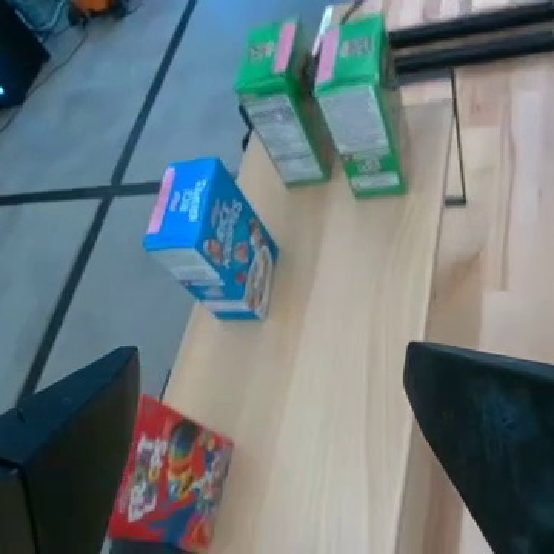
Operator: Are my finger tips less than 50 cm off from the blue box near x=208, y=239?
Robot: yes
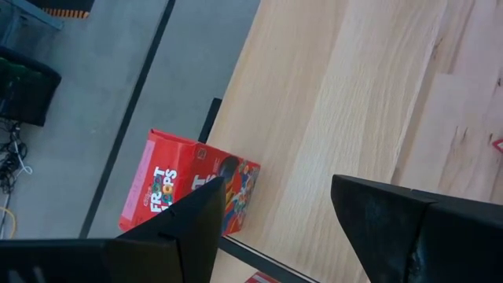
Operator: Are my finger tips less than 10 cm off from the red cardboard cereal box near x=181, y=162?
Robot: yes
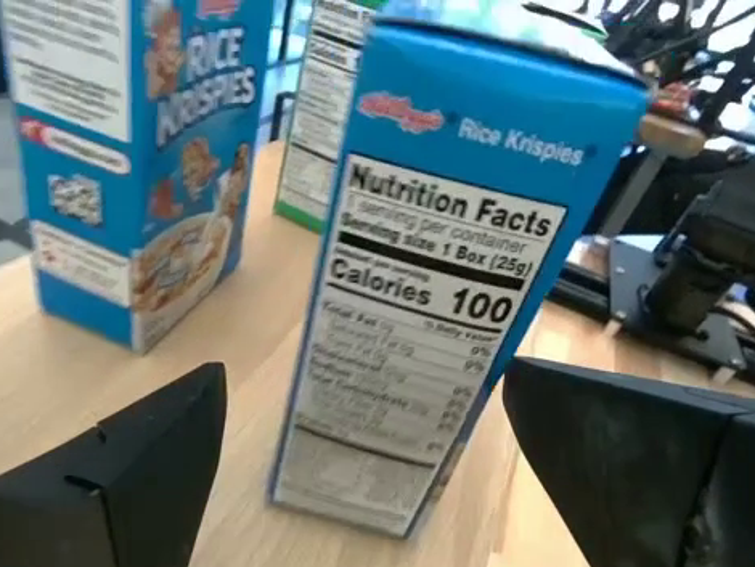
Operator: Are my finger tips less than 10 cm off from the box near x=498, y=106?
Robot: yes
